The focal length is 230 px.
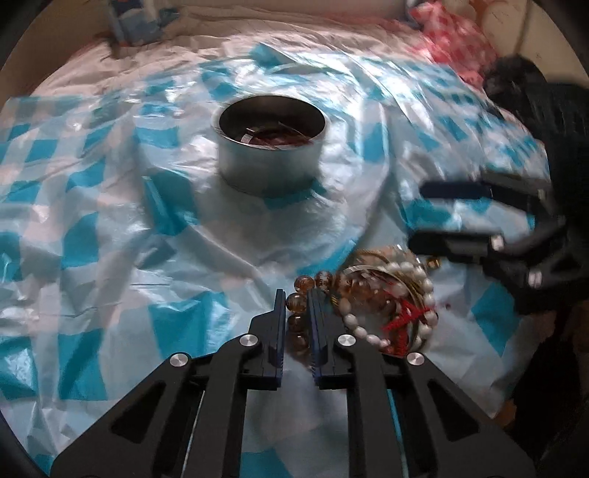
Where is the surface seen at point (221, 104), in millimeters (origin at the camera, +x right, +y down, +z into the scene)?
(-94, -180, 254)

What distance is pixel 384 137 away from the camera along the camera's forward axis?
21.3cm

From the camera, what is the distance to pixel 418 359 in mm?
63

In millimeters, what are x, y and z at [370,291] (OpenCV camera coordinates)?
(49, 33, 135)

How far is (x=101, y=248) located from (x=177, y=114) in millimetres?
210

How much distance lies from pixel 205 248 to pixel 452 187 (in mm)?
190

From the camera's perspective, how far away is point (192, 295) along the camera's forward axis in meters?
0.136

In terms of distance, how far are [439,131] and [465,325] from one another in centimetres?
28.7

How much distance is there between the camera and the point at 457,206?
0.665 ft

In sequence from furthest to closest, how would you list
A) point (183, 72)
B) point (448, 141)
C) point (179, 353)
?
point (183, 72) > point (448, 141) > point (179, 353)

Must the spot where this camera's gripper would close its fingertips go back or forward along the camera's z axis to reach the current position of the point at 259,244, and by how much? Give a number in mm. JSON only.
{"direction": "forward", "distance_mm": 28}

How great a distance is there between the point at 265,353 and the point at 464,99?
0.717 meters

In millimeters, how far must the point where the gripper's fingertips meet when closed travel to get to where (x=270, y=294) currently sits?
14

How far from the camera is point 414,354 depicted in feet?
0.217

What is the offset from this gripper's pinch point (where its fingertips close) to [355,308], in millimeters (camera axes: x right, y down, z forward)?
(39, 8, 1)

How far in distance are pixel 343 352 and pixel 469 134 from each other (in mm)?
419

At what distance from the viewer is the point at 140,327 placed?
0.114 m

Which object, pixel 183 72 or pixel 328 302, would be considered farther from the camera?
pixel 183 72

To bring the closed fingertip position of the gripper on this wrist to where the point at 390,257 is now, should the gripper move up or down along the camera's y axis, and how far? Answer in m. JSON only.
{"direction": "up", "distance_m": 0.022}

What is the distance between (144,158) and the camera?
0.165 meters

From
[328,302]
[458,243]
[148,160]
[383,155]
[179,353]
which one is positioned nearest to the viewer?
[179,353]

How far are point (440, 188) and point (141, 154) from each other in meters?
0.260

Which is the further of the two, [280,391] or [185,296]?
[185,296]

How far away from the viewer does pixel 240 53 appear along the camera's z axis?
38.2 centimetres

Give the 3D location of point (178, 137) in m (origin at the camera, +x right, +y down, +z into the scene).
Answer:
(-0.125, -0.112, 0.210)

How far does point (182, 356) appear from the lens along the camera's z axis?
66 millimetres

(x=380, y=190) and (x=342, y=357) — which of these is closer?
(x=342, y=357)
